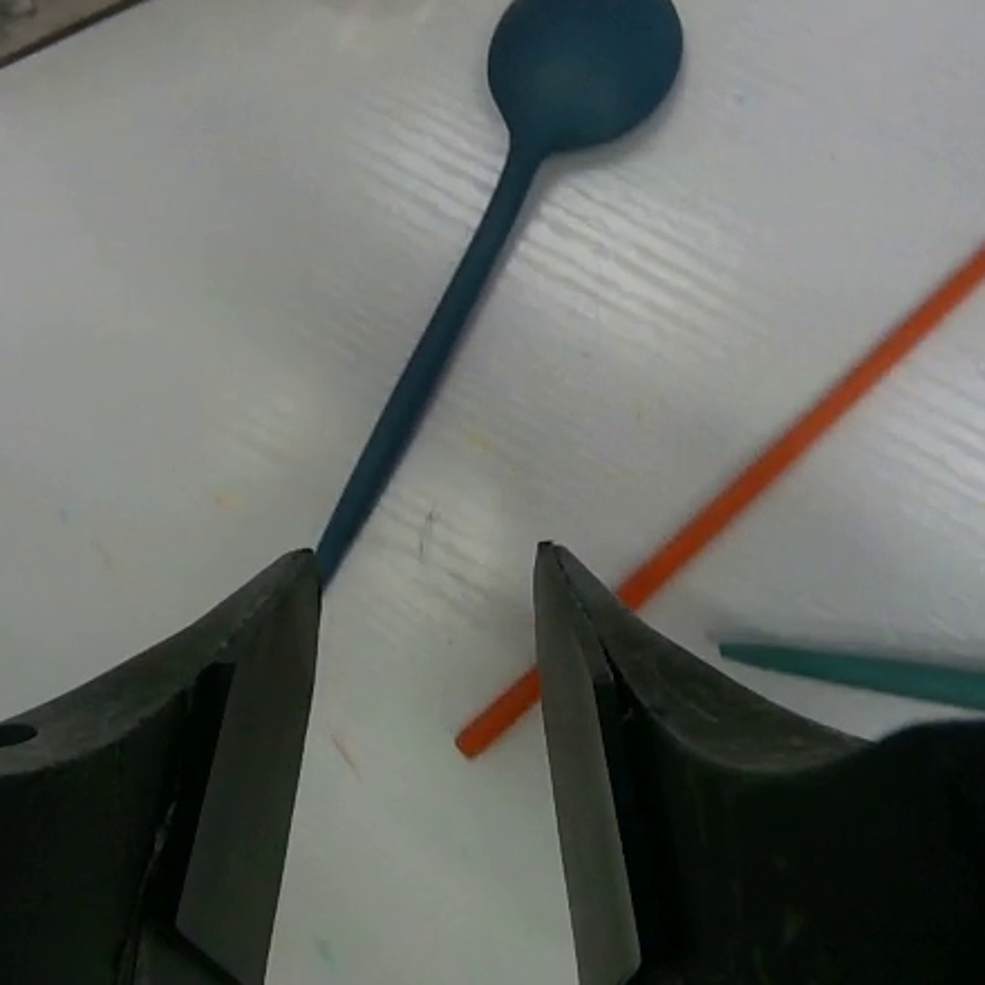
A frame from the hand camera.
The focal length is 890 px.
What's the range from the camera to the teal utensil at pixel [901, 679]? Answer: 183 mm
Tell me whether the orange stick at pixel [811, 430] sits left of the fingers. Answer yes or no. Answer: no
